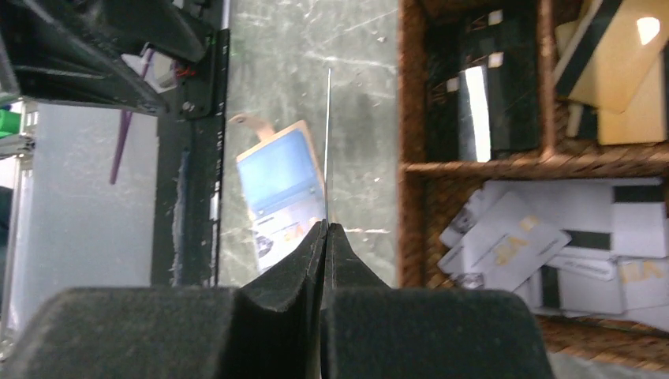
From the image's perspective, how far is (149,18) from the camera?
10.42 inches

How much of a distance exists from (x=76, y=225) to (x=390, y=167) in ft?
1.825

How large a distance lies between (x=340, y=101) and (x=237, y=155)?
145 mm

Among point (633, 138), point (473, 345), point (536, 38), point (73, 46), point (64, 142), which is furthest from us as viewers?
point (64, 142)

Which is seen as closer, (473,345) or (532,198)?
(473,345)

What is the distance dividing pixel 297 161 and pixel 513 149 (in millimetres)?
206

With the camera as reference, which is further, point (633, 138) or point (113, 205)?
point (113, 205)

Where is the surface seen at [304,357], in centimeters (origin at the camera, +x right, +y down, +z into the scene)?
(-0.7, 3.1, 6.2)

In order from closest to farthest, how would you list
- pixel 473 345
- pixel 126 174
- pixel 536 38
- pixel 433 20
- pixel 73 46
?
pixel 473 345 < pixel 73 46 < pixel 536 38 < pixel 433 20 < pixel 126 174

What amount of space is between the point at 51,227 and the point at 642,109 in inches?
32.76

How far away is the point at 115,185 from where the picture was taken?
0.528 m

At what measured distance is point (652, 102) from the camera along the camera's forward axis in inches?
9.28

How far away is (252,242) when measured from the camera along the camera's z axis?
15.66 inches

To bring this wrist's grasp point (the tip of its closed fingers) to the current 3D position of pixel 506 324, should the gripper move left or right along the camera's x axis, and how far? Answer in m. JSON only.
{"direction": "right", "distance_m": 0.021}

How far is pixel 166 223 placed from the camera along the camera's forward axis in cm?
46.3

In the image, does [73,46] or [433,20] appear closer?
[73,46]

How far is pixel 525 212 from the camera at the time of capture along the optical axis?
0.864 ft

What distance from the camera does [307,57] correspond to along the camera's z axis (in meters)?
0.387

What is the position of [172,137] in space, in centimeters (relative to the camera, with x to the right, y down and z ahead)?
(-23.4, -7.0, 47.3)

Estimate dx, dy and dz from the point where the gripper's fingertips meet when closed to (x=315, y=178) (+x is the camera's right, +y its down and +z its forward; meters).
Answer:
(-0.021, -0.028, 0.213)

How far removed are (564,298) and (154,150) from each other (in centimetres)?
51.4

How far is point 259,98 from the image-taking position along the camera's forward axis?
413 millimetres

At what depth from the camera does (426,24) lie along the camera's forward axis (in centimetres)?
31.1

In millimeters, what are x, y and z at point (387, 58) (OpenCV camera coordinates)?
(47, -129, 341)

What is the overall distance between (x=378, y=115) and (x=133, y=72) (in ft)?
0.688

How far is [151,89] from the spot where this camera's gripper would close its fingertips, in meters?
0.165

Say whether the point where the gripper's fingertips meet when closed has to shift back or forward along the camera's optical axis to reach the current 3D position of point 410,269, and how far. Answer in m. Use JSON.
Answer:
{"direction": "forward", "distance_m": 0.105}
